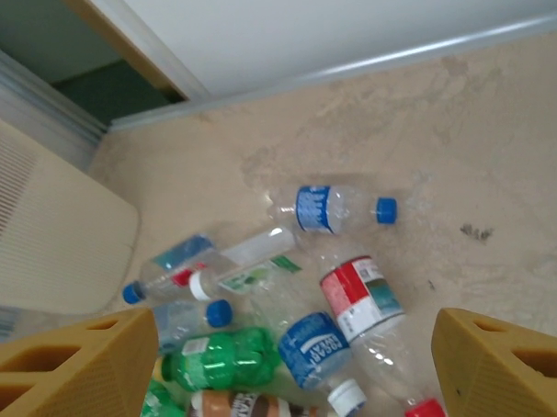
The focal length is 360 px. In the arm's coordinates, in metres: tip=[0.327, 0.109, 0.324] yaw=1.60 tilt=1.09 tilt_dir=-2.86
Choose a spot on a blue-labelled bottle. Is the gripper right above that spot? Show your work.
Blue-labelled bottle: pixel (335, 206)
Spot straight below the gripper: (442, 394)
Error right in the picture ≈ -0.073 m
Error up in the picture ≈ 0.190 m
Picture right, in the arm's axes = (cos(yaw), sin(yaw)) = (cos(1.60), sin(1.60)) = (-0.029, 1.000)
Picture up, in the arm's axes = (-sin(yaw), cos(yaw)) = (-1.000, -0.029)
Move = error right × picture right + error up × picture up = -0.073 × (-0.029, 1.000) + 0.190 × (-1.000, -0.029) = (-0.188, -0.079) m
New position = tip + move = (0.327, 0.109) + (-0.188, -0.079) = (0.139, 0.030) m
Length of the move = √((-0.188)² + (-0.079)²) = 0.204 m
Lined up (within 0.02 m)? 0.204 ≥ 0.02, so no
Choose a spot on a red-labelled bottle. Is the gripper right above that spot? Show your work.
Red-labelled bottle: pixel (360, 298)
Spot straight below the gripper: (442, 394)
Error right in the picture ≈ -0.050 m
Error up in the picture ≈ 0.077 m
Picture right, in the arm's axes = (cos(yaw), sin(yaw)) = (cos(1.60), sin(1.60)) = (-0.029, 1.000)
Picture up, in the arm's axes = (-sin(yaw), cos(yaw)) = (-1.000, -0.029)
Move = error right × picture right + error up × picture up = -0.050 × (-0.029, 1.000) + 0.077 × (-1.000, -0.029) = (-0.076, -0.052) m
New position = tip + move = (0.327, 0.109) + (-0.076, -0.052) = (0.251, 0.057) m
Length of the move = √((-0.076)² + (-0.052)²) = 0.092 m
Lined up (within 0.02 m)? 0.092 ≥ 0.02, so no
